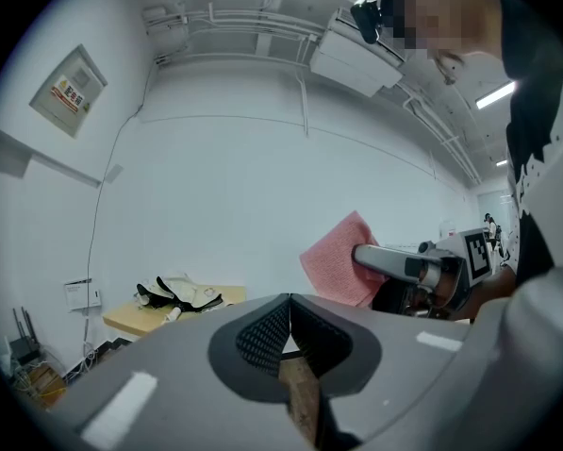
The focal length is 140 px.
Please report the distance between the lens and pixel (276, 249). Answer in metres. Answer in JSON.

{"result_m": 1.02}

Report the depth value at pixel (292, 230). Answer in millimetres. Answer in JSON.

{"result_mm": 1057}

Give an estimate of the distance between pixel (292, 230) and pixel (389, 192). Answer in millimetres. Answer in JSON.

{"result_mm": 1210}

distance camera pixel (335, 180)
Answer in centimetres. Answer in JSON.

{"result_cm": 117}

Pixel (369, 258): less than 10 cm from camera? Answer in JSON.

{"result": false}

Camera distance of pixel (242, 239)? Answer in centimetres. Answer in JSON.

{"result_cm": 99}

